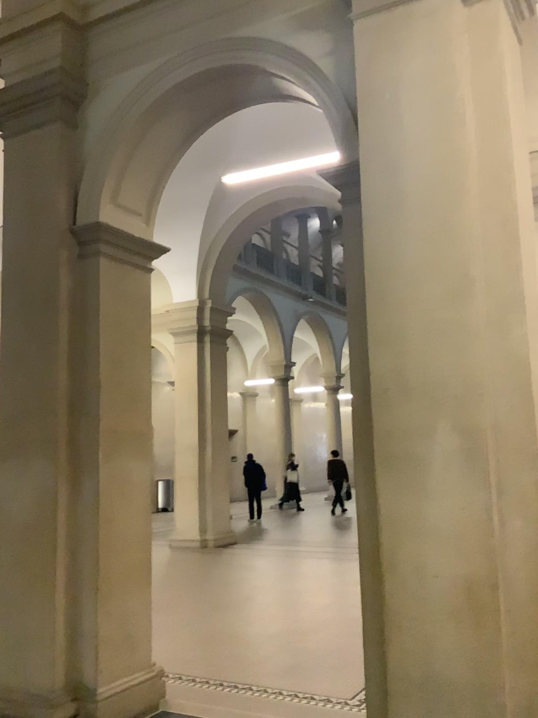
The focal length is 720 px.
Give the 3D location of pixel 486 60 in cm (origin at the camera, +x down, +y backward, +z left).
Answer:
(-150, -362, -110)

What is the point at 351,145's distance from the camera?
3.73 metres

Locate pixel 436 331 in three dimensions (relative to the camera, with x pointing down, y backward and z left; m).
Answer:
(-0.13, -3.42, -0.79)

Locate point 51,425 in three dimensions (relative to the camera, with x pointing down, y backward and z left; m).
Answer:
(0.43, -4.65, 1.41)

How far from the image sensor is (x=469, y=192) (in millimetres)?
3528

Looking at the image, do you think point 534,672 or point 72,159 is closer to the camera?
point 534,672

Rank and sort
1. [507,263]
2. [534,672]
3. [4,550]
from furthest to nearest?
1. [4,550]
2. [507,263]
3. [534,672]

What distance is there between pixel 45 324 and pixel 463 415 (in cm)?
282

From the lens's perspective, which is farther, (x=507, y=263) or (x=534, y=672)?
(x=507, y=263)

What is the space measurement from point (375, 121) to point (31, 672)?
3.77 m

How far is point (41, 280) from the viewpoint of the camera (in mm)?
4810

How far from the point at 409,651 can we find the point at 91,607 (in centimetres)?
210

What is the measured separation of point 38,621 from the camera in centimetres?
444

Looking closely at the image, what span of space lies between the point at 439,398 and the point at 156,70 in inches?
111

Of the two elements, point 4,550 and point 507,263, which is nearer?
point 507,263

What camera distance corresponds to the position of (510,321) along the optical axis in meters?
3.44

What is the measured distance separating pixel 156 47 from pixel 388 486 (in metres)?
3.22

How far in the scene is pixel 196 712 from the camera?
4.48 metres

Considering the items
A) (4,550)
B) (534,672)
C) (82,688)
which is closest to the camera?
(534,672)

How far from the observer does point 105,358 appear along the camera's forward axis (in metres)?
4.83

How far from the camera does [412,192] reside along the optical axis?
139 inches

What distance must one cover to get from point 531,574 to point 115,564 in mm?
2572

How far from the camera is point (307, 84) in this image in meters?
4.13
